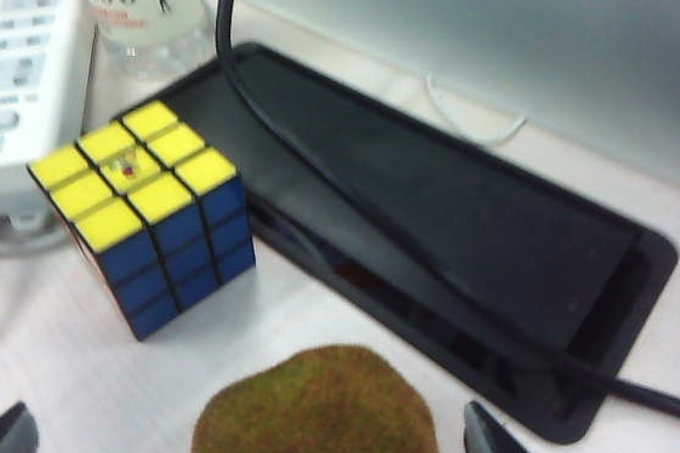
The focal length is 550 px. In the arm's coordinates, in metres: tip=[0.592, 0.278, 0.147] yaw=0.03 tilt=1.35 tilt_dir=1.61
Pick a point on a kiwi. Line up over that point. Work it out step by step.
Kiwi: at (316, 420)
Going straight down, the gripper lands: below the image
Error right in the image ≈ 0.012 m
Error up in the image ≈ 0.018 m
Image right, in the arm's axes = (cos(yaw), sin(yaw)) = (cos(0.03), sin(0.03)) = (1.000, 0.030)
Image up, in the arm's axes = (-sin(yaw), cos(yaw)) = (-0.030, 1.000)
Move = error right × image right + error up × image up = 0.012 × (1.000, 0.030) + 0.018 × (-0.030, 1.000) = (0.011, 0.018) m
Goal = tip + move = (0.592, 0.278) + (0.011, 0.018) = (0.603, 0.296) m
Length of the move = √(0.011² + 0.018²) = 0.021 m
Lined up to begin with (within 0.02 m)? 0.021 ≥ 0.02, so no
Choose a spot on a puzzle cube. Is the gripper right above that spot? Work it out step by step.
Puzzle cube: at (148, 214)
Going straight down, the gripper lands: below the image
Error right in the image ≈ -0.045 m
Error up in the image ≈ 0.082 m
Image right, in the arm's axes = (cos(yaw), sin(yaw)) = (cos(0.03), sin(0.03)) = (1.000, 0.030)
Image up, in the arm's axes = (-sin(yaw), cos(yaw)) = (-0.030, 1.000)
Move = error right × image right + error up × image up = -0.045 × (1.000, 0.030) + 0.082 × (-0.030, 1.000) = (-0.047, 0.081) m
Goal = tip + move = (0.592, 0.278) + (-0.047, 0.081) = (0.545, 0.359) m
Length of the move = √((-0.047)² + 0.081²) = 0.094 m
Lined up (within 0.02 m)? 0.094 ≥ 0.02, so no
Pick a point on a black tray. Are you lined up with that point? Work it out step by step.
Black tray: at (438, 221)
Going straight down, the gripper lands: below the image
Error right in the image ≈ 0.064 m
Error up in the image ≈ 0.123 m
Image right, in the arm's axes = (cos(yaw), sin(yaw)) = (cos(0.03), sin(0.03)) = (1.000, 0.030)
Image up, in the arm's axes = (-sin(yaw), cos(yaw)) = (-0.030, 1.000)
Move = error right × image right + error up × image up = 0.064 × (1.000, 0.030) + 0.123 × (-0.030, 1.000) = (0.060, 0.125) m
Goal = tip + move = (0.592, 0.278) + (0.060, 0.125) = (0.652, 0.403) m
Length of the move = √(0.060² + 0.125²) = 0.139 m
Lined up (within 0.02 m)? 0.139 ≥ 0.02, so no
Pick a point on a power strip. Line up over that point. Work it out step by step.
Power strip: at (7, 75)
Going straight down, the gripper lands: below the image
Error right in the image ≈ -0.138 m
Error up in the image ≈ 0.186 m
Image right, in the arm's axes = (cos(yaw), sin(yaw)) = (cos(0.03), sin(0.03)) = (1.000, 0.030)
Image up, in the arm's axes = (-sin(yaw), cos(yaw)) = (-0.030, 1.000)
Move = error right × image right + error up × image up = -0.138 × (1.000, 0.030) + 0.186 × (-0.030, 1.000) = (-0.144, 0.182) m
Goal = tip + move = (0.592, 0.278) + (-0.144, 0.182) = (0.448, 0.460) m
Length of the move = √((-0.144)² + 0.182²) = 0.232 m
Lined up to begin with (within 0.02 m)? 0.232 ≥ 0.02, so no
